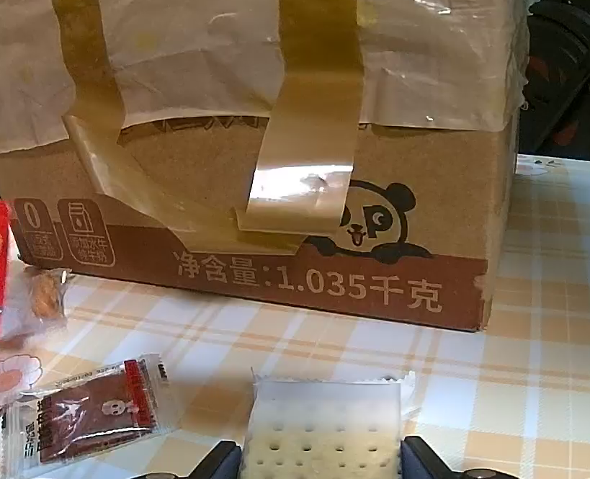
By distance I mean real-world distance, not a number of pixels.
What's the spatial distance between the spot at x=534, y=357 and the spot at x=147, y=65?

0.193 m

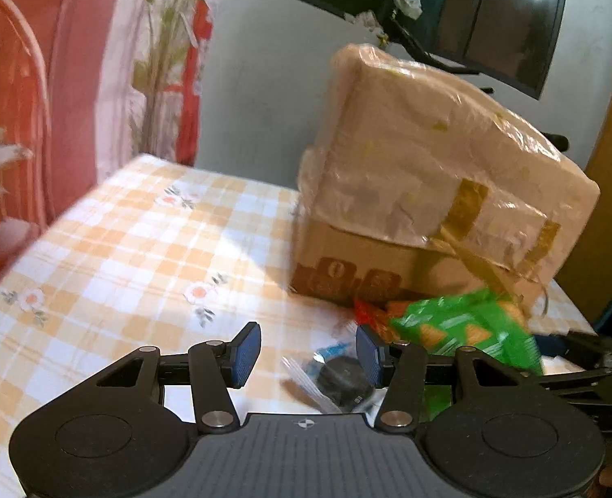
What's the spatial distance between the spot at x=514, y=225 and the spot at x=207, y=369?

0.266 m

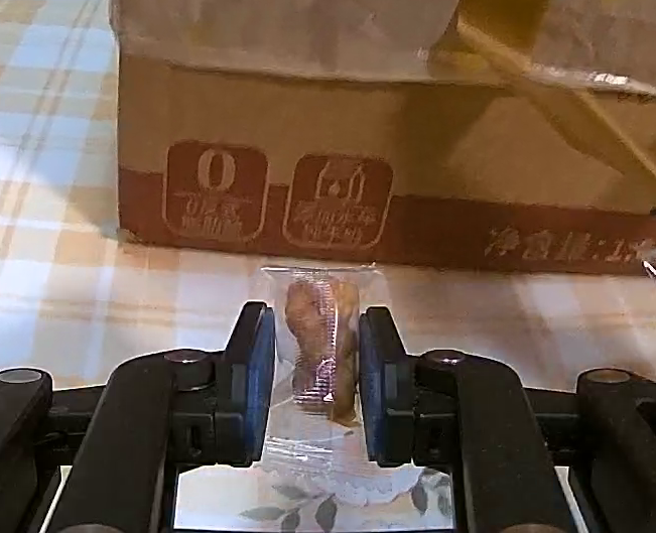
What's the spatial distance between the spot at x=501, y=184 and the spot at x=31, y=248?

0.177 m

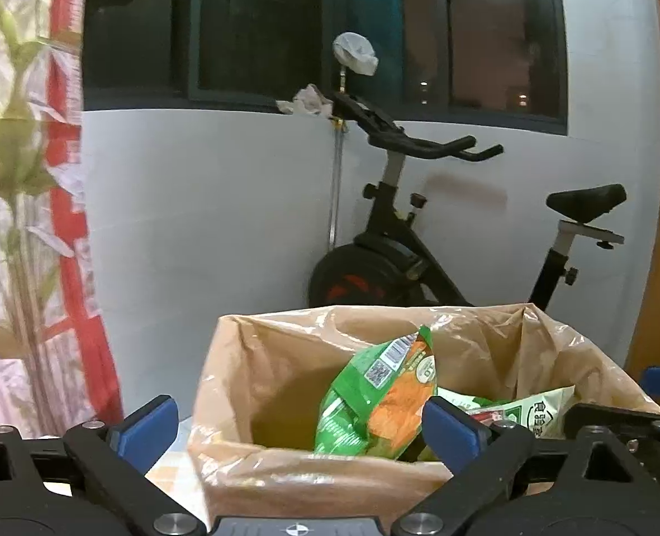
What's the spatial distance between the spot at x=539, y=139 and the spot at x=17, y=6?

1.397 m

